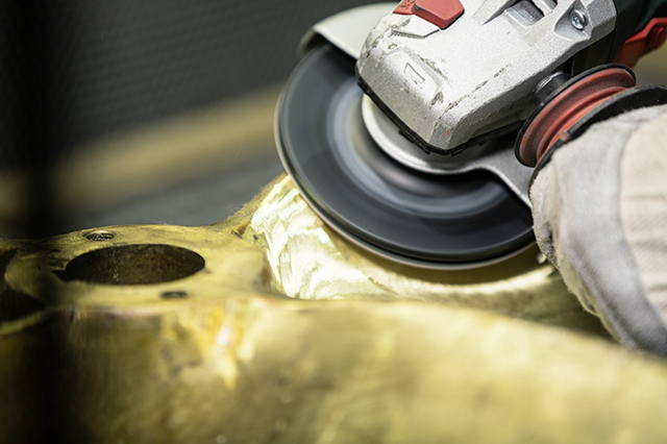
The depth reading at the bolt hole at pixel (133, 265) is thirty-three centimetres.
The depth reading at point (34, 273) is thirty centimetres.
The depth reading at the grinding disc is forty-one centimetres.
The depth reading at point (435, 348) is twenty-seven centimetres.
